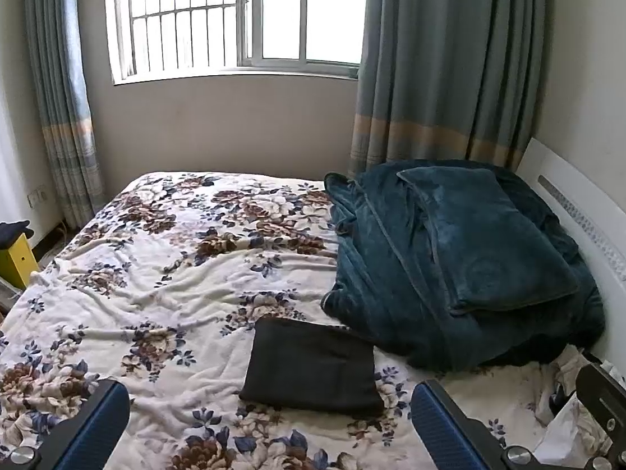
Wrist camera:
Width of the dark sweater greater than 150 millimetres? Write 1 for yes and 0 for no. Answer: 1
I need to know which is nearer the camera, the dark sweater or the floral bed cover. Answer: the dark sweater
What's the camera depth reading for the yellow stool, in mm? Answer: 1399 millimetres
